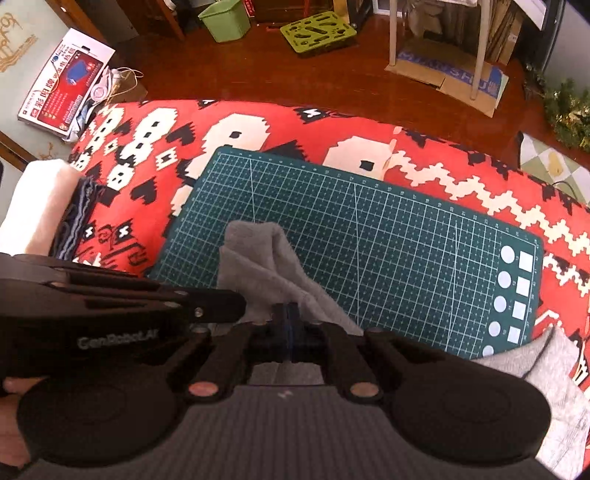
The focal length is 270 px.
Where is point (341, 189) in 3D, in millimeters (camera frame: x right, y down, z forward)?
(43, -39, 204)

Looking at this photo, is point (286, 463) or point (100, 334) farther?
point (100, 334)

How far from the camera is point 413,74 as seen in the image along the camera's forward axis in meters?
0.86

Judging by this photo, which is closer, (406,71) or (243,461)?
(243,461)

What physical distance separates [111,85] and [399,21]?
5.109 ft

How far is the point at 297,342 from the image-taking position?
9.8cm

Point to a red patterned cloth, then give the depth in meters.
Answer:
[295, 125], 0.241 meters

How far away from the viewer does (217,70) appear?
1.19 m

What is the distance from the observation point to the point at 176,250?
8.65 inches

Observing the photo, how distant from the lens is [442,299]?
0.519 feet

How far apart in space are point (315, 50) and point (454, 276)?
3.973 feet

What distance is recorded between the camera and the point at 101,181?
11.44 inches

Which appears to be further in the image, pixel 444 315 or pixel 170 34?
pixel 170 34

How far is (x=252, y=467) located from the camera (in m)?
0.03

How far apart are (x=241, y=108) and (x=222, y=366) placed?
267 millimetres

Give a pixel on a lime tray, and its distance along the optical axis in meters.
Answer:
(316, 31), 1.011 meters

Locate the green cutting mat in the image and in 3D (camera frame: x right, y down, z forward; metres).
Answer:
(387,236), at (0.072, -0.003, 0.183)

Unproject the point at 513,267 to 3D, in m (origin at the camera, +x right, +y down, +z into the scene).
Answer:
(0.168, 0.019, 0.149)

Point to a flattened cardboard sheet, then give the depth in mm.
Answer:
(449,74), 816 mm

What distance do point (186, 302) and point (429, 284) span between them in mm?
149

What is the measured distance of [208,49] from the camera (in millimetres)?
1308

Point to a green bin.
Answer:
(225, 20)
